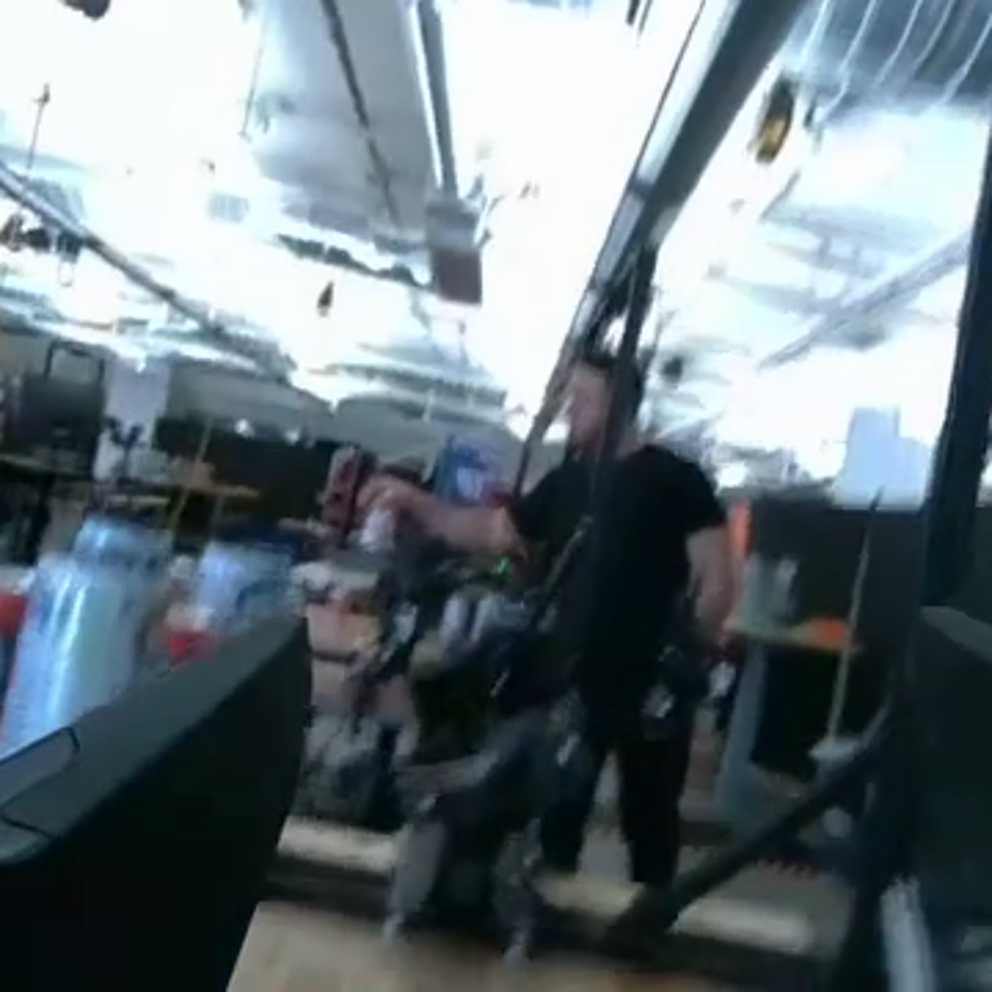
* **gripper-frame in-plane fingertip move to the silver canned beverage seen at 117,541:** left by 0.22 meters, then down by 0.12 meters
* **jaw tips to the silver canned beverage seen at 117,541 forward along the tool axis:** 0.32 meters
